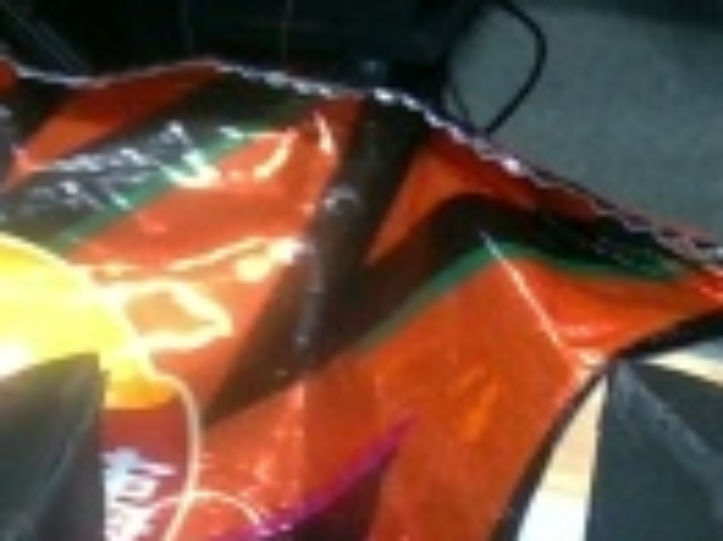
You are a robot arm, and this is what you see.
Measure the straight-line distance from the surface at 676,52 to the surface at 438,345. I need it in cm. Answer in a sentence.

They're about 166.0 cm apart.

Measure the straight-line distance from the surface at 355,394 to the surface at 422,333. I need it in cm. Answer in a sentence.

They're about 1.0 cm apart.

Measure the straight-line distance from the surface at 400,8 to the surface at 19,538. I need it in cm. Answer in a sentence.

They're about 150.4 cm apart.

